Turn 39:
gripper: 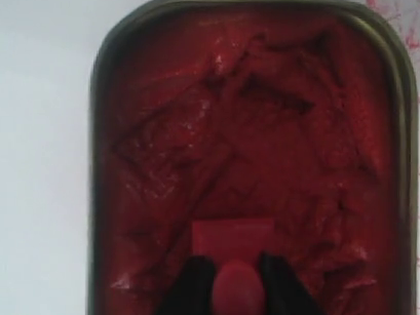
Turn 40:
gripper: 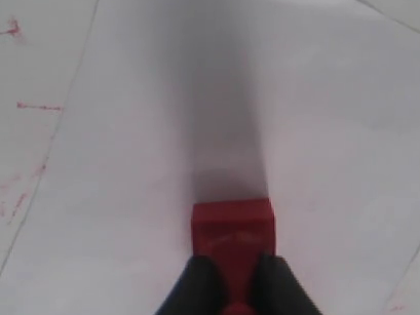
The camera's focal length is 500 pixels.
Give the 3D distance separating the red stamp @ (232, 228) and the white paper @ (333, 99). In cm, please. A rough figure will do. 4 cm
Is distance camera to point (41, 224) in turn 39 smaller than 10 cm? No
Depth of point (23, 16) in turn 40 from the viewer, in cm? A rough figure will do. 12 cm
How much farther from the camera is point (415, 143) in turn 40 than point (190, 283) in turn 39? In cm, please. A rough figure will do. 3 cm
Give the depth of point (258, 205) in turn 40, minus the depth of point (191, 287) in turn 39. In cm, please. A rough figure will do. 3 cm
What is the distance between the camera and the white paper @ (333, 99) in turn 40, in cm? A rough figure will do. 13 cm
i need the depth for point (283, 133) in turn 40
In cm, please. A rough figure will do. 13 cm
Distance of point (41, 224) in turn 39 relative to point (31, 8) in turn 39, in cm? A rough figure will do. 8 cm
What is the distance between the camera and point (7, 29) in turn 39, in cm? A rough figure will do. 17 cm
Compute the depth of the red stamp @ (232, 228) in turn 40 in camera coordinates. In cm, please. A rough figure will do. 12 cm
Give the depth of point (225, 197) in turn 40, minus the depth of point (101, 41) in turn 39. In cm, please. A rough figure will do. -3 cm
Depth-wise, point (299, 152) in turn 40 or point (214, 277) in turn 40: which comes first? Point (214, 277) in turn 40
